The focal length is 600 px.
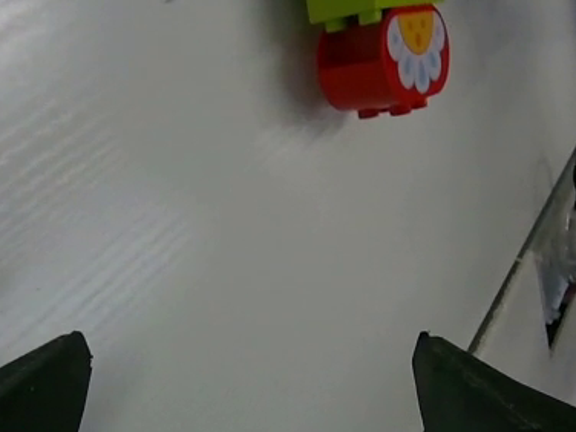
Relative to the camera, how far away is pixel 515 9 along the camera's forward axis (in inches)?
19.23

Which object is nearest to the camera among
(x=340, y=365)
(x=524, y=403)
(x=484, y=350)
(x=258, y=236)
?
(x=524, y=403)

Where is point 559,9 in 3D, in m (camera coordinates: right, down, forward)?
(0.253, -0.190, 0.581)

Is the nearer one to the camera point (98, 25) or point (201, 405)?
point (98, 25)

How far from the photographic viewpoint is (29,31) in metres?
0.17

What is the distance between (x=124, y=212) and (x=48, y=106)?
40mm

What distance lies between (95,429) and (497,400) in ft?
0.45

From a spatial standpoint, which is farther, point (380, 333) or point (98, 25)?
point (380, 333)

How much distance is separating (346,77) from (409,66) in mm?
27

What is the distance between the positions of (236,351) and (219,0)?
0.445ft

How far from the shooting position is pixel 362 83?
25.0 cm

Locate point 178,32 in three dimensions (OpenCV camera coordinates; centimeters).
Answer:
(-3.9, -6.4, 21.8)

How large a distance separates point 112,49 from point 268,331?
128mm

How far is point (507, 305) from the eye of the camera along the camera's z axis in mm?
474

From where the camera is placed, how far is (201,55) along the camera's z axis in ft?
0.74

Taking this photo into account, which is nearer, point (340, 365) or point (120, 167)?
point (120, 167)

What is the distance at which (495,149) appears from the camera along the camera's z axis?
460mm

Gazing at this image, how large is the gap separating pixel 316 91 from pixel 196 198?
0.294 feet

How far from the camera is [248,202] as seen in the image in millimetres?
246

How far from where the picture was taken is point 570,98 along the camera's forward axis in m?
0.62

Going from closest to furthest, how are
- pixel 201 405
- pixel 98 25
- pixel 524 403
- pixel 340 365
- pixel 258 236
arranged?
pixel 524 403 → pixel 98 25 → pixel 201 405 → pixel 258 236 → pixel 340 365

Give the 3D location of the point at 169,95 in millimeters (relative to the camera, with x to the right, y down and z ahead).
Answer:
(-42, -42, 214)

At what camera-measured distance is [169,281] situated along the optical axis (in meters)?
0.21
